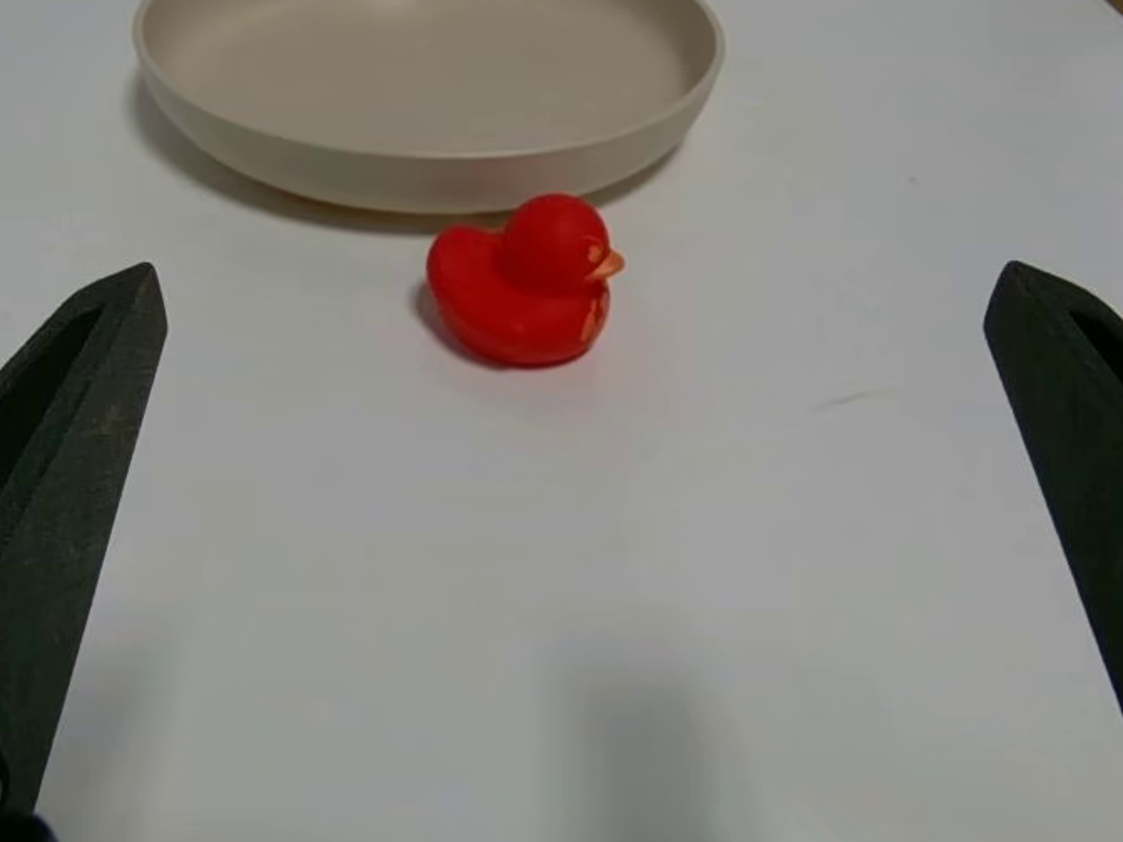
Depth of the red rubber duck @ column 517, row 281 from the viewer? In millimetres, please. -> About 281 mm.
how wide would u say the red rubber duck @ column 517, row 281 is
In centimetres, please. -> About 4.9 cm.
